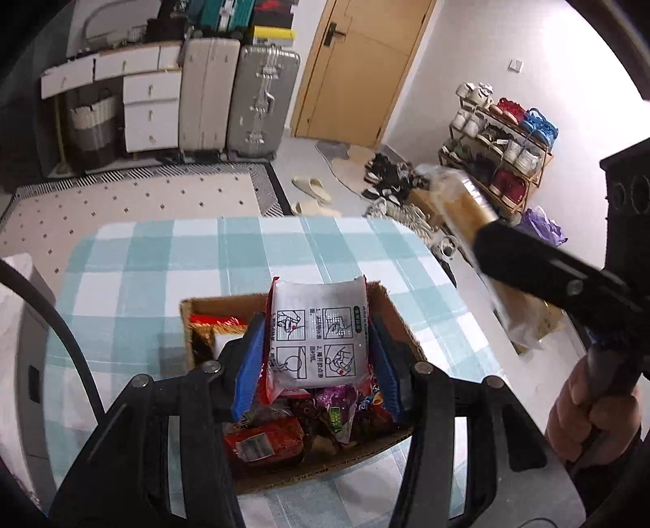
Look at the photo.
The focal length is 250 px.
What depth does the camera see point x=357, y=252 at? Answer in a sentence.
Answer: Point x=357, y=252 sits 44.5 cm from the camera.
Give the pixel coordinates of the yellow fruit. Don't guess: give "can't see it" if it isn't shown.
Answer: can't see it
Is there a dotted rug in this image? Yes or no?
Answer: Yes
Give the 3D distance separating point x=154, y=360 and the white-and-red snack packet seen at x=319, y=339. Answer in a sentence. Don't guess: give "can't see it" if it isn't shown.
Answer: A straight line from point x=154, y=360 to the white-and-red snack packet seen at x=319, y=339 would be 23.7 cm long.
How long would a straight line from point x=149, y=102 to point x=145, y=164 be? Answer in a sentence.
Answer: The real-world distance between point x=149, y=102 and point x=145, y=164 is approximately 39.6 cm.
Find a shoe rack. Give the pixel, then the depth in cm. Don't guess: give "can't see it" if it isn't shown.
Answer: x=504, y=134, 104.0 cm
So is the teal-and-white checked cloth seen at x=163, y=260 further from the camera than 17 cm, would you say? Yes or no? Don't guess: give "can't see it" if it isn't shown.
Answer: Yes
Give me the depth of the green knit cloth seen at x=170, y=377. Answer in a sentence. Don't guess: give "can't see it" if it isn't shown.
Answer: can't see it
